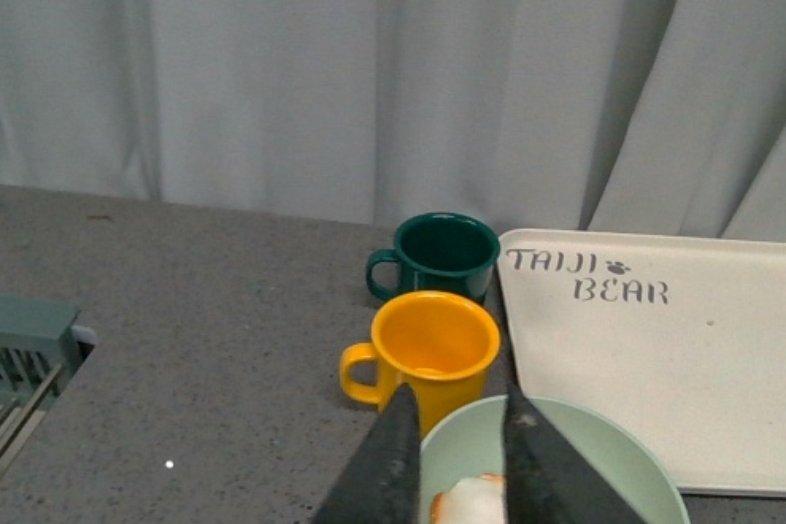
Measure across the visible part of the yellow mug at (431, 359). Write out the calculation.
Physical span: about 7.2 cm
Endpoints: (372, 328), (481, 387)
Span in the image = sqrt((481 - 372)^2 + (387 - 328)^2) = 124 px
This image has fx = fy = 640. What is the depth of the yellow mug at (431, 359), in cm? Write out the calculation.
Depth = focal length * physical span / span in the image = 640 * 7.2 / 124 = 37.2 cm
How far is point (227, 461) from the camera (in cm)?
37.9
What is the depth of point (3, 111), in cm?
56.8
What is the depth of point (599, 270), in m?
0.555
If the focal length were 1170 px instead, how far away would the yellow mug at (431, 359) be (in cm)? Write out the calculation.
Depth = focal length * physical span / span in the image = 1170 * 7.2 / 124 = 67.9 cm
